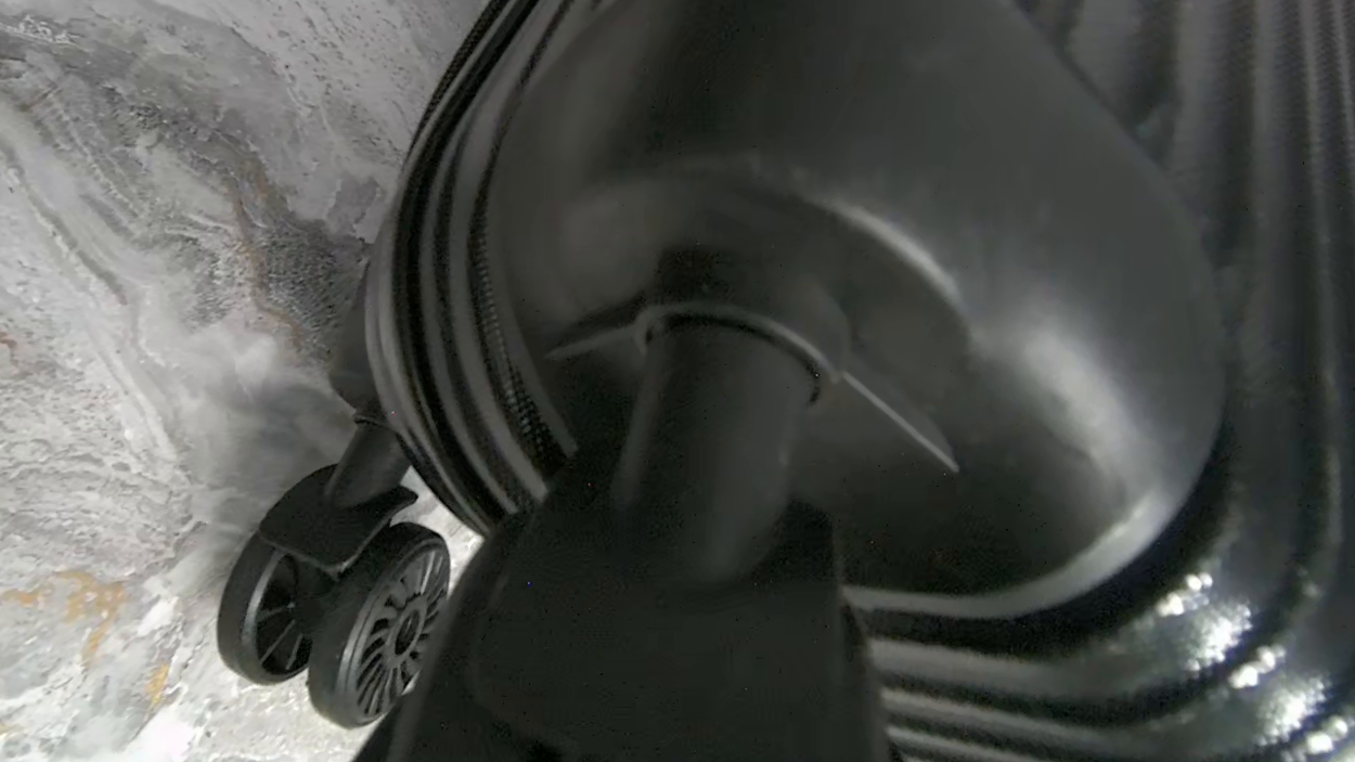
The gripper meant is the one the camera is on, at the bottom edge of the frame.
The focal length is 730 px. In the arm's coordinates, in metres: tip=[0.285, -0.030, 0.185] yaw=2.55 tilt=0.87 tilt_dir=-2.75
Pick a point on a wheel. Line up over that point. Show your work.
Wheel: pixel (275, 589)
Spot straight below the gripper: (371, 624)
Gap right in the image ≈ -0.025 m
Gap up in the image ≈ 0.010 m
Image right, in the arm's axes = (cos(yaw), sin(yaw)) = (cos(2.55), sin(2.55)) = (-0.830, 0.558)
Image up, in the arm's axes = (-sin(yaw), cos(yaw)) = (-0.558, -0.830)
Move = gap right × image right + gap up × image up = -0.025 × (-0.830, 0.558) + 0.010 × (-0.558, -0.830) = (0.015, -0.022) m
New position = tip + move = (0.285, -0.030) + (0.015, -0.022) = (0.300, -0.052) m
Length of the move = √(0.015² + (-0.022)²) = 0.027 m
Lined up already (within 0.02 m)? 0.027 ≥ 0.02, so no
